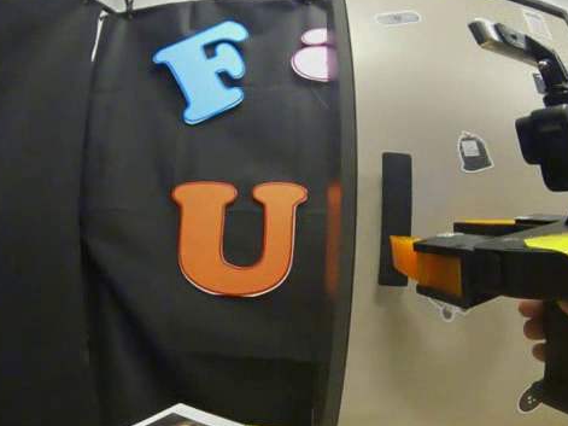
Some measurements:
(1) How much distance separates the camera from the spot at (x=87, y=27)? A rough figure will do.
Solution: 81 centimeters.
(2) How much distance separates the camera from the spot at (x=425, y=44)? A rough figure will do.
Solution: 40 centimeters.
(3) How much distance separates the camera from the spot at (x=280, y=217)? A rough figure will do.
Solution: 84 centimeters.
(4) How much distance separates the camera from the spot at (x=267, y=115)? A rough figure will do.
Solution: 89 centimeters.
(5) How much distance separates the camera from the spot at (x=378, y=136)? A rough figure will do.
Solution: 39 centimeters.
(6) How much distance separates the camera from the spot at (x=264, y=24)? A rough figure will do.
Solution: 93 centimeters.
